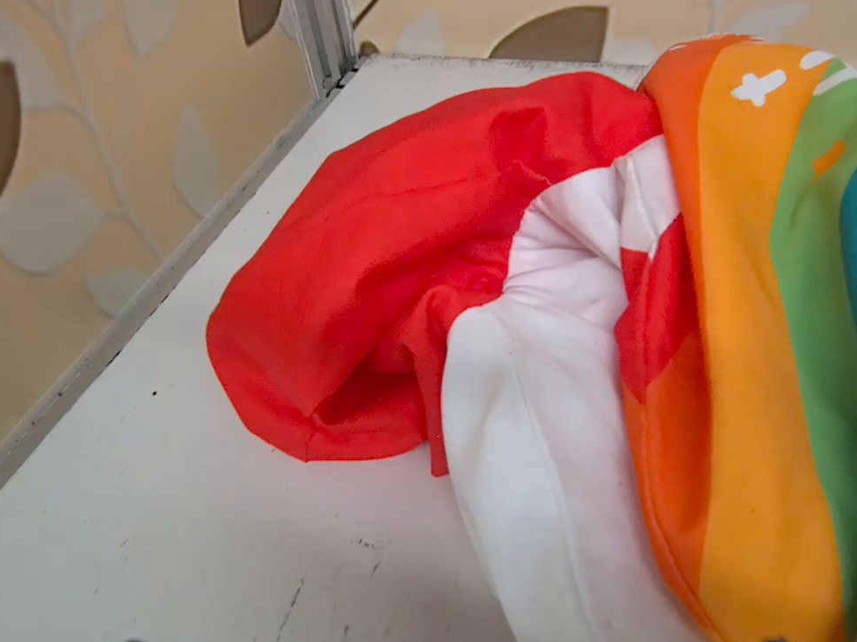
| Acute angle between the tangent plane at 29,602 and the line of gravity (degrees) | 90° |
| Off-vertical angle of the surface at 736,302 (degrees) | 62° |
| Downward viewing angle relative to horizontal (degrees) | 45° |
